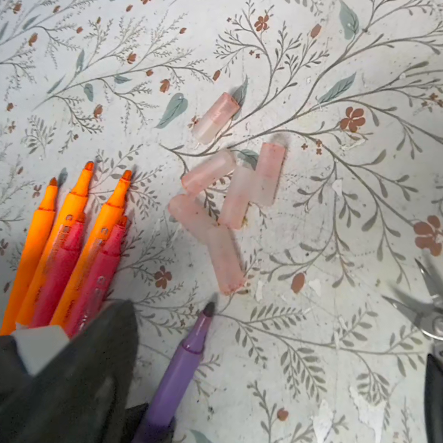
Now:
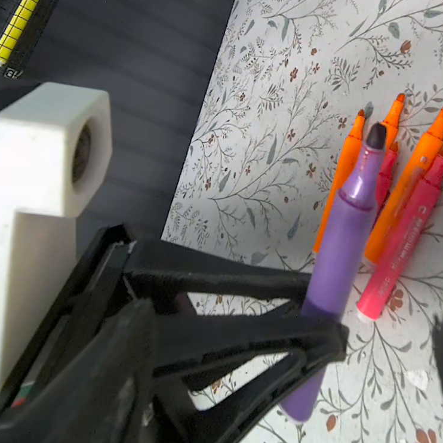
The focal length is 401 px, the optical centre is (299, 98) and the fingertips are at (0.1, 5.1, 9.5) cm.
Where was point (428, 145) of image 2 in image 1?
[108, 216]
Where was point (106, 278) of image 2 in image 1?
out of view
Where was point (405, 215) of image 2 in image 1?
[86, 287]
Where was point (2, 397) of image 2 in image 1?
out of view
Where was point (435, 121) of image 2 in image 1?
[116, 190]
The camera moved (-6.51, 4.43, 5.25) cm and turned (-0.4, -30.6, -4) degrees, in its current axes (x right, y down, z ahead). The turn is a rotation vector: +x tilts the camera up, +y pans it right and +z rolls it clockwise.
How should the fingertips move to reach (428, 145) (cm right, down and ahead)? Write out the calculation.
Match in image 1: (108, 216)
Lens distortion: small
With the camera's turn undone = (108, 216) rotated by (0.4, 30.6, 4) degrees = (328, 196)
Disparity in x = 328 - 428 = -100 px
Pixels from centre = 328 - 299 = 29 px
Depth = (focal length × move right - pixels from centre × move ahead) / disparity = (401 × (-6.51) - 29 × 5.25) / (-100) = (-2610.51 - 152.25) / (-100) = -2762.76 / (-100) = 27.6 cm
Right of the camera ≈ 8.9 cm
Down from the camera ≈ 3.0 cm
From the fingertips = (right, down, depth) - fingertips = (8.9, 3.0, 27.6) - (0.1, 5.1, 9.5) = (8.8, -2.1, 18.1) cm
Between the fingers? no
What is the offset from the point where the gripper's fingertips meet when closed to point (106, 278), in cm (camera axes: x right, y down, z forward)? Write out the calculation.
Match in image 1: out of view, so can't triangulate
Depth ≈ 15.2 cm
Right of the camera ≈ -7.3 cm
Down from the camera ≈ 6.4 cm
From the fingertips = (right, down, depth) - fingertips = (-7.3, 6.4, 15.2) - (0.1, 5.1, 9.5) = (-7.4, 1.3, 5.7) cm
Between the fingers? no
